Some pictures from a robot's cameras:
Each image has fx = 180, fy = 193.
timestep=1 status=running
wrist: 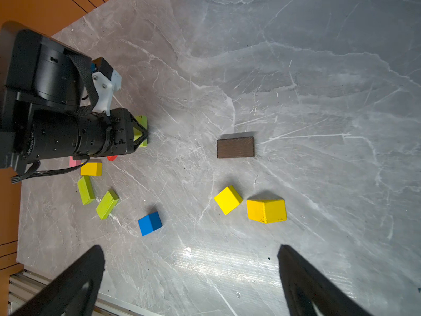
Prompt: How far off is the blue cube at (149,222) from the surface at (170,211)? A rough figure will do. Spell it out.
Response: four centimetres

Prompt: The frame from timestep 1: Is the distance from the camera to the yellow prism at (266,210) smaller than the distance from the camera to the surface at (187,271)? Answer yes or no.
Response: yes

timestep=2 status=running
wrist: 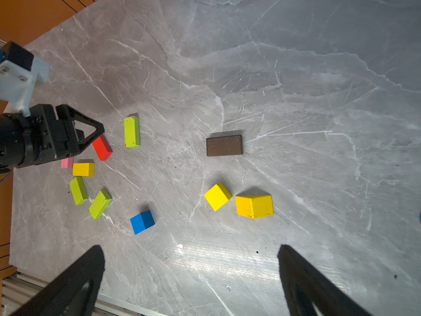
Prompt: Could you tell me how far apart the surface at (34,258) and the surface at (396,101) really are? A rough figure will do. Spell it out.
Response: eighty-five centimetres

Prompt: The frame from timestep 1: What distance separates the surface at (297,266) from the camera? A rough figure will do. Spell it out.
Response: eight centimetres

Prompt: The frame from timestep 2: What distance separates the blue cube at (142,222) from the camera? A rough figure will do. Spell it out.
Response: thirty-three centimetres

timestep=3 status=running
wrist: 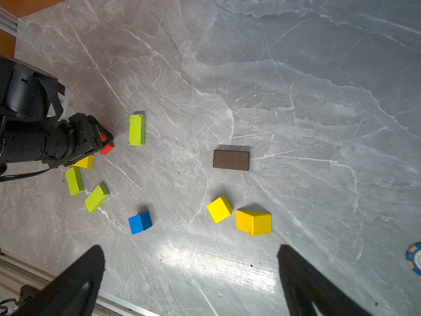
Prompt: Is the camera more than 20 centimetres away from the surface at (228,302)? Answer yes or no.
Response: yes

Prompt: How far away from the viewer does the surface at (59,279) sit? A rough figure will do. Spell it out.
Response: seven centimetres

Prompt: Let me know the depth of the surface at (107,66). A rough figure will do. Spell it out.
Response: forty centimetres

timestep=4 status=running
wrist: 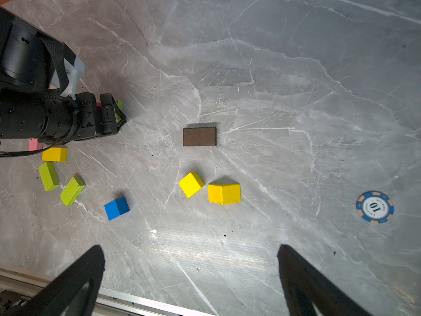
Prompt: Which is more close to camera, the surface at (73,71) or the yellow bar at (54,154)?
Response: the surface at (73,71)

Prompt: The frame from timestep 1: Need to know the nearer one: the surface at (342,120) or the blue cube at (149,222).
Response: the surface at (342,120)

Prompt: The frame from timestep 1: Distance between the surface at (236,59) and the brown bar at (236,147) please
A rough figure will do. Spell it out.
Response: fifteen centimetres

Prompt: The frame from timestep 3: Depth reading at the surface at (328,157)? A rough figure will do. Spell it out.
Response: twenty-nine centimetres

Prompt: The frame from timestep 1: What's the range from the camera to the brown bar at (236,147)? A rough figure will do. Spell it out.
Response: twenty-nine centimetres

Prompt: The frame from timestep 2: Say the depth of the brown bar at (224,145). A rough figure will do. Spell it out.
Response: thirty centimetres

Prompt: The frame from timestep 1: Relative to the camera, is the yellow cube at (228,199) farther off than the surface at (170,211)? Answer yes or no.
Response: no

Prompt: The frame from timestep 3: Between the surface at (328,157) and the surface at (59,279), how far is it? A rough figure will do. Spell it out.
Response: thirty-two centimetres

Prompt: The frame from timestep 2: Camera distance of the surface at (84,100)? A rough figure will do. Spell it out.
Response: forty-four centimetres

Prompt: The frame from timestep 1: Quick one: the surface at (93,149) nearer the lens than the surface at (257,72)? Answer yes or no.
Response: yes

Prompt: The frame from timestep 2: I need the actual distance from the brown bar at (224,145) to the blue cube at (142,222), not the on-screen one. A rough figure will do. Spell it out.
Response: twenty centimetres

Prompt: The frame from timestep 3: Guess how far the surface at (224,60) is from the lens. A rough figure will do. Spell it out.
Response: thirty-three centimetres

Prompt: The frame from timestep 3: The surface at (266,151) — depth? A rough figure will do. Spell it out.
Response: thirty-one centimetres

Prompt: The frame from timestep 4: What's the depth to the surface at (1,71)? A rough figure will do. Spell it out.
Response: fifteen centimetres

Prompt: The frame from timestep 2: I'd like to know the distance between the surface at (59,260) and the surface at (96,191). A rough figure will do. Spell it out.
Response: twenty-two centimetres

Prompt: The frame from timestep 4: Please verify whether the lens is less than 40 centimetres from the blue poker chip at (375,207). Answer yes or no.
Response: yes

